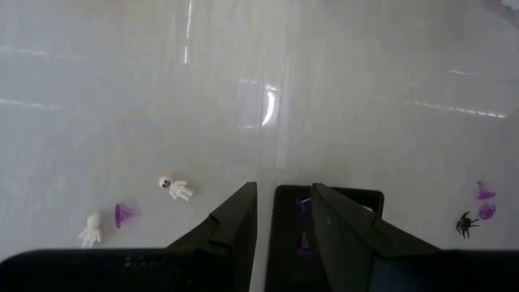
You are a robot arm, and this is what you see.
- In image coordinates where x increases rightward, what sign, positive or negative, does the horizontal displacement from the purple witch hat located at [125, 213] to the black spider located at [464, 224] have?
- Positive
- If a tool sweeps the black spider located at [464, 224] leftward in the camera image, does the black spider located at [464, 224] get closer to the purple witch hat located at [125, 213]?
- Yes
